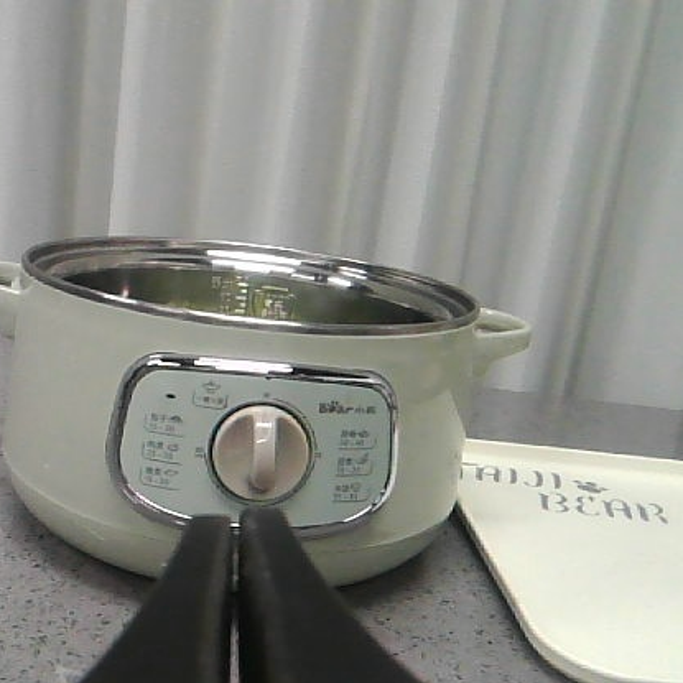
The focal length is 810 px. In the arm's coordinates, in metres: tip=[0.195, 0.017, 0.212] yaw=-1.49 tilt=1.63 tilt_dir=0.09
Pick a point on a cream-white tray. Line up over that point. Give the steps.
Cream-white tray: pixel (631, 563)
Spot straight below the gripper: below the image
Gap right in the image ≈ 0.238 m
Gap up in the image ≈ 0.277 m
Image right, in the arm's axes = (cos(yaw), sin(yaw)) = (cos(-1.49), sin(-1.49)) = (0.081, -0.997)
Image up, in the arm's axes = (-sin(yaw), cos(yaw)) = (0.997, 0.081)
Move = gap right × image right + gap up × image up = 0.238 × (0.081, -0.997) + 0.277 × (0.997, 0.081) = (0.295, -0.215) m
Goal = tip + move = (0.195, 0.017) + (0.295, -0.215) = (0.490, -0.198) m
Length of the move = √(0.295² + (-0.215)²) = 0.365 m
Lined up already (within 0.02 m)? 0.365 ≥ 0.02, so no
